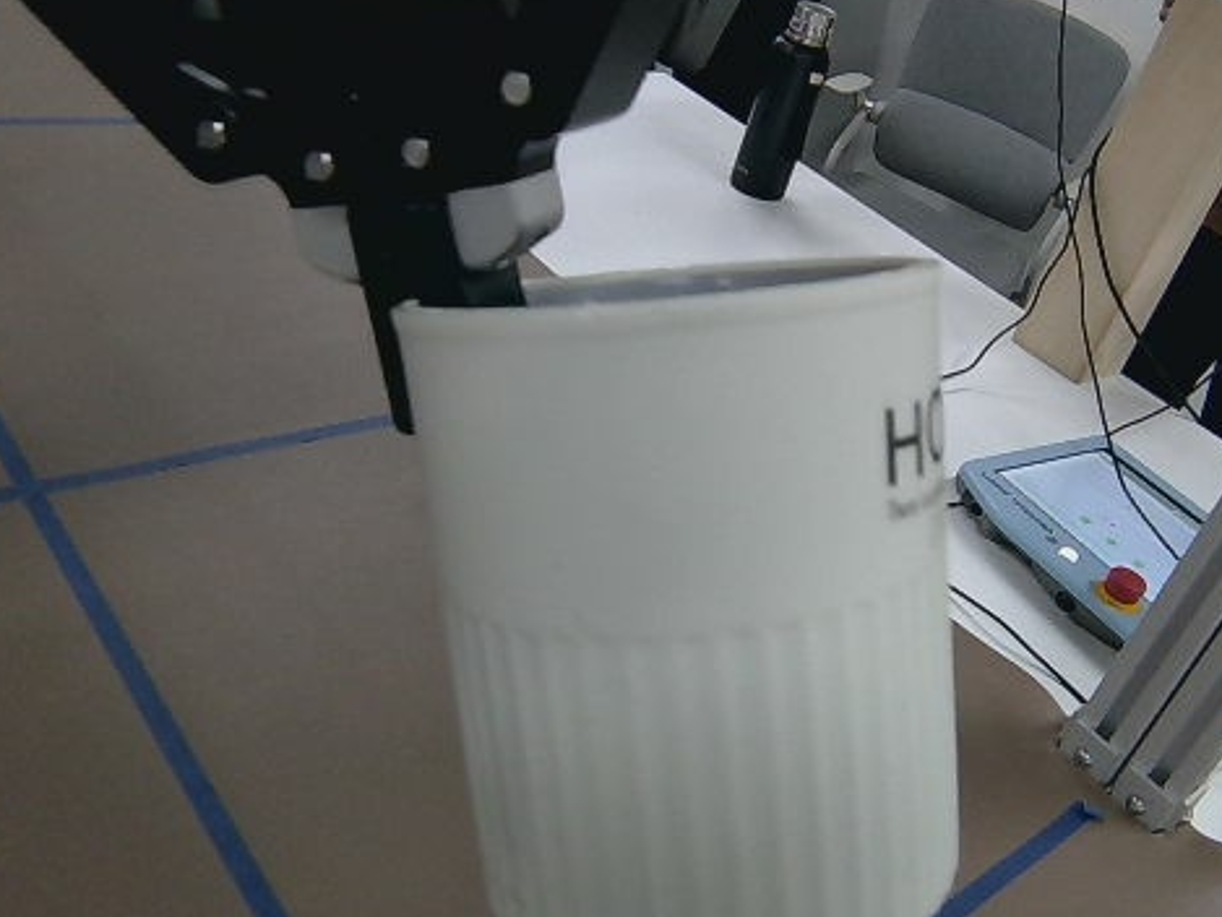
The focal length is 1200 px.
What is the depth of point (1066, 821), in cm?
58.7
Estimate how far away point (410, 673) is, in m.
0.544
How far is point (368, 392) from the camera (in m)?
0.717
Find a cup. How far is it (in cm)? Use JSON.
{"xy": [689, 485], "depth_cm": 15.9}
